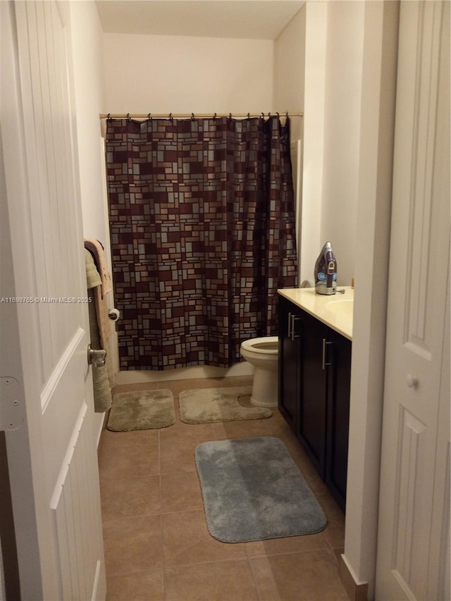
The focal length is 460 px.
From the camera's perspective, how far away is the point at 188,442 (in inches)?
108

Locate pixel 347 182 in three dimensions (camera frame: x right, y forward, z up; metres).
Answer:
(0.80, 3.02, 0.78)

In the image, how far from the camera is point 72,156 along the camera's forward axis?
1.34 meters

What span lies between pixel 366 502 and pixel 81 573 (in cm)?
91

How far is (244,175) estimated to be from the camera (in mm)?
3471

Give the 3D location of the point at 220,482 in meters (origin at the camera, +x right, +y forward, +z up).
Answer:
(-0.02, 2.32, -0.92)

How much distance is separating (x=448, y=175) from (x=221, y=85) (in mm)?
3147

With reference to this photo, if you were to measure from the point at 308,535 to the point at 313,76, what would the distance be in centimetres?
292

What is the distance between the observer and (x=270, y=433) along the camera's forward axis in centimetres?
283

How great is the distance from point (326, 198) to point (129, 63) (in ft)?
6.24

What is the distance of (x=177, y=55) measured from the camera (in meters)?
3.71

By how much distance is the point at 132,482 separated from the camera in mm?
2352

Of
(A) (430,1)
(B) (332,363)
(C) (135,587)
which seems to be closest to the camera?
(A) (430,1)

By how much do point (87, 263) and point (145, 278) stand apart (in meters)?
1.52

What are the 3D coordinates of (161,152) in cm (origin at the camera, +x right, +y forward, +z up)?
(-47, 335, 108)

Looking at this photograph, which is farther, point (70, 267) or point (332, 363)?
point (332, 363)

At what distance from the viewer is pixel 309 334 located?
90.4 inches

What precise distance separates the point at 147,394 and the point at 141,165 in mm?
1694

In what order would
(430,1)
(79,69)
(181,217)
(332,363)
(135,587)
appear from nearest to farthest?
1. (430,1)
2. (135,587)
3. (332,363)
4. (79,69)
5. (181,217)

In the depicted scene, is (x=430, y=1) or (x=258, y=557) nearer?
(x=430, y=1)

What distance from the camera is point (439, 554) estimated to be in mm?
1189

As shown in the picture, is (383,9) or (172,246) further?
(172,246)

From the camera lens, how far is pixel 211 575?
174 cm
